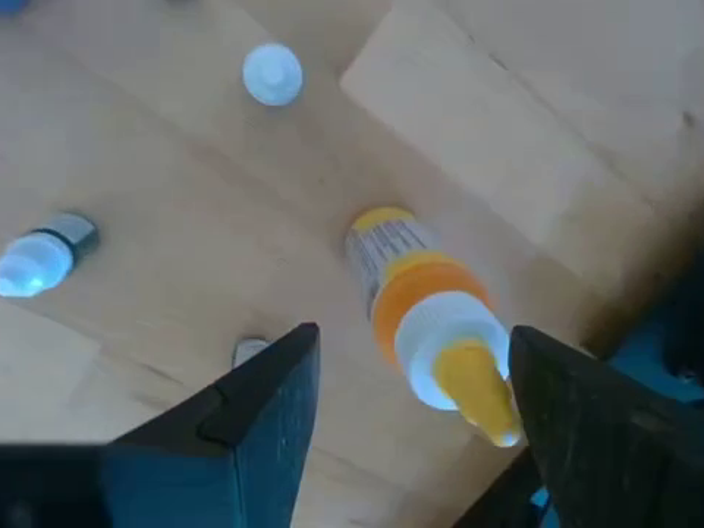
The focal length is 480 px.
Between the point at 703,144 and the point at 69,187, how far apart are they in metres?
0.265

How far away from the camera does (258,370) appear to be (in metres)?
0.078

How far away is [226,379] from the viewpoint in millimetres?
75

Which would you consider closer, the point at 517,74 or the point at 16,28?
the point at 16,28

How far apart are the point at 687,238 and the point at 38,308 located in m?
0.291

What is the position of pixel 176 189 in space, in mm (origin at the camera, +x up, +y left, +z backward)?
(28, 67, -185)

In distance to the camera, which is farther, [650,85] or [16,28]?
[650,85]

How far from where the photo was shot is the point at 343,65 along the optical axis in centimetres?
17.6

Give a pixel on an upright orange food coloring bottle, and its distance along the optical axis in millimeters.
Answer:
(418,299), 126 millimeters

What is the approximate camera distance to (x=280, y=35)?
6.68 inches

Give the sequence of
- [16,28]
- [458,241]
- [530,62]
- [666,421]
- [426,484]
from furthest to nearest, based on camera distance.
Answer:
[426,484], [458,241], [530,62], [16,28], [666,421]

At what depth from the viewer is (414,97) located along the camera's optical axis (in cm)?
18.3

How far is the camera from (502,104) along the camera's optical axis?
0.619ft

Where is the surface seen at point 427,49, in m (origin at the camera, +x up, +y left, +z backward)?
(0.081, -0.028, -0.178)

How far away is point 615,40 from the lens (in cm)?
18.6

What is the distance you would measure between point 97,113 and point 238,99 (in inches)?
1.94

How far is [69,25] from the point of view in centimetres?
16.0
